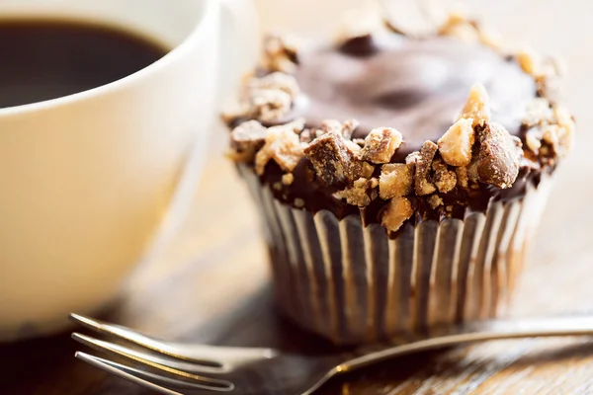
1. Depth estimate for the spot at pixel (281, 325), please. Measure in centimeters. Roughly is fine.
26
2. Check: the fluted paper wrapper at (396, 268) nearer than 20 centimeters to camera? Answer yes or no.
No.
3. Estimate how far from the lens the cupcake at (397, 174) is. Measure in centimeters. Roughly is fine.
22
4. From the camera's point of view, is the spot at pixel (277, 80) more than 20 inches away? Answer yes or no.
No.
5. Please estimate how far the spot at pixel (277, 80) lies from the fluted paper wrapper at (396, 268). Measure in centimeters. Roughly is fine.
5
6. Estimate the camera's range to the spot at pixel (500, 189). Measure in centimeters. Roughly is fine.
22
